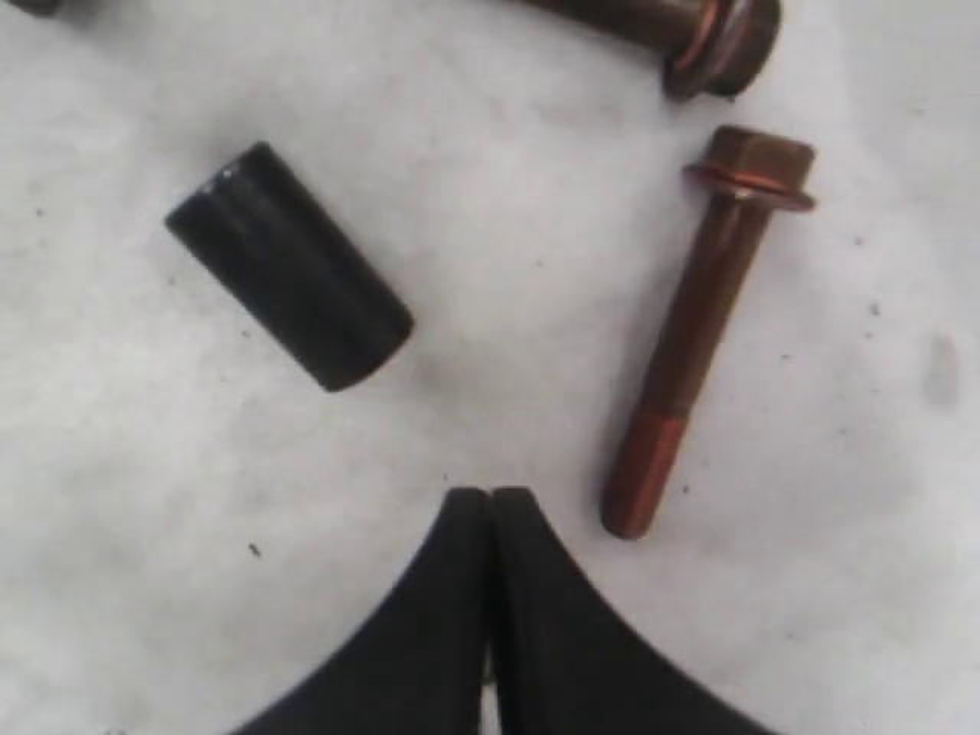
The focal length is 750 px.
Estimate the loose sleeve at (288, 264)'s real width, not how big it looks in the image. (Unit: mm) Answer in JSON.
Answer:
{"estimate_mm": 18}
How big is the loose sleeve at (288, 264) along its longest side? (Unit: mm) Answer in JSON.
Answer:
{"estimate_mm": 36}
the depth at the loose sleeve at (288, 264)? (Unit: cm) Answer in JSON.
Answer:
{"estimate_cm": 10.9}
